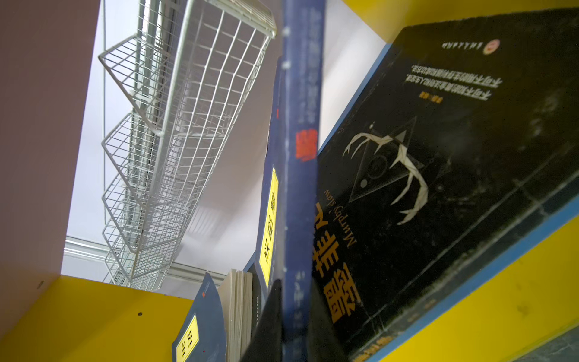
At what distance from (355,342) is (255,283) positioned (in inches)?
6.92

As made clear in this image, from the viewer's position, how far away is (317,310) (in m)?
0.072

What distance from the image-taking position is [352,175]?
0.162 metres

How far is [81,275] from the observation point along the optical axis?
23.20 inches

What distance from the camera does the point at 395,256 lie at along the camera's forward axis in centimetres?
10.8

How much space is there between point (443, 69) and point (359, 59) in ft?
0.668

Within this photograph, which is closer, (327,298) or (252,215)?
(327,298)

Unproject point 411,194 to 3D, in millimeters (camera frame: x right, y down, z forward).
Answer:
(66, 10, 112)

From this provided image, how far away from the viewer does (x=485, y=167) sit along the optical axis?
8.7 cm

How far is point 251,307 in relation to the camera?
0.786ft

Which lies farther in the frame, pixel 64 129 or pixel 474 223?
pixel 64 129

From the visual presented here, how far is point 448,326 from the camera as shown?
0.635 ft

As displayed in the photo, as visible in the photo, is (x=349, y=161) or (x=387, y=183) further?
(x=349, y=161)

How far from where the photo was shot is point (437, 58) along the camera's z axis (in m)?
0.132

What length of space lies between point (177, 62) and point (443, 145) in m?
0.166

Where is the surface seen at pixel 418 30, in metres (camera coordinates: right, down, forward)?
(0.100, -0.106, 0.160)

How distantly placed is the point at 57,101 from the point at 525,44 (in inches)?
12.68

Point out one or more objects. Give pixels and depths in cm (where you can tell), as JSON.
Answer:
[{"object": "tilted navy book", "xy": [301, 188]}, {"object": "black book", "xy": [439, 157], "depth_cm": 10.6}]
